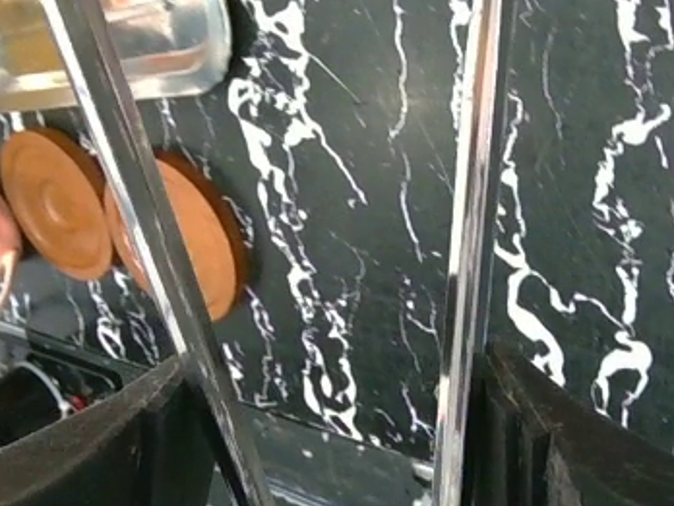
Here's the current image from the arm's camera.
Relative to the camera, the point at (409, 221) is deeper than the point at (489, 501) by 24 centimetres.
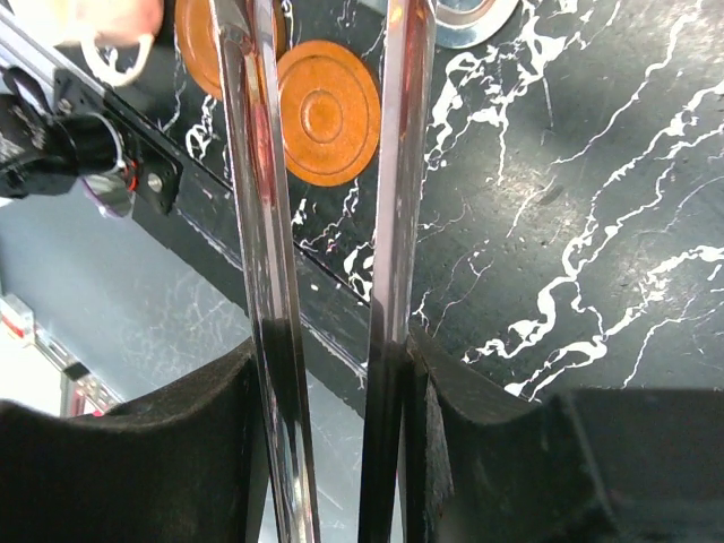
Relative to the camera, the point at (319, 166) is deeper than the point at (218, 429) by 30 centimetres.
